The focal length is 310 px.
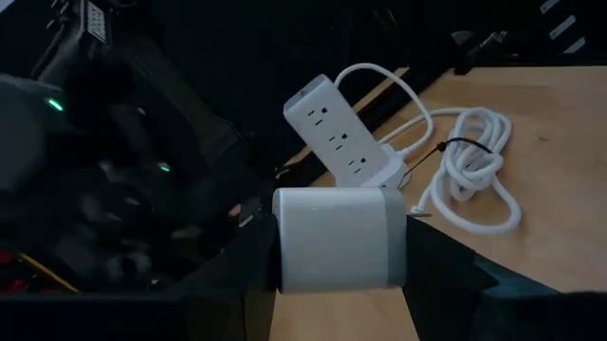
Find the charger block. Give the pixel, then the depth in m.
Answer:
(339,240), 0.087 m

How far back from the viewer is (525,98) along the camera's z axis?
321mm

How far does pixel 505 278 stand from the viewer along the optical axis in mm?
62

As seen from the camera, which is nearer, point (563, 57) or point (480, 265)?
point (480, 265)

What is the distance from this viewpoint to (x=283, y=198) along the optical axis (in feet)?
0.296

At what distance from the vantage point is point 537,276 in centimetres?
18.9

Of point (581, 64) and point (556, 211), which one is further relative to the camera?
point (581, 64)

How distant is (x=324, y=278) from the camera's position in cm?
8.4

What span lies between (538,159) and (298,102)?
0.717ft

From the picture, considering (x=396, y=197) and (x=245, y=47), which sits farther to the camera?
(x=245, y=47)

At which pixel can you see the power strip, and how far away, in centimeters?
(343, 137), 33.0 centimeters

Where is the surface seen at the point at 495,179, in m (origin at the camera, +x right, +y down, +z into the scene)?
(0.159, 0.005, 0.256)

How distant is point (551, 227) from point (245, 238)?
8.66 inches

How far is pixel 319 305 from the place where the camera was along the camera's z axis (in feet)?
0.960

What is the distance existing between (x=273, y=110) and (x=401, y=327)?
628mm

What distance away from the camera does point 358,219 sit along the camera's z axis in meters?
0.089

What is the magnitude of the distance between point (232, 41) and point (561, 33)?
63.2 cm

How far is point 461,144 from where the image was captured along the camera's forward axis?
0.272m

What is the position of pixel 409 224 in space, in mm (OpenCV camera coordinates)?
(31, 16, 93)
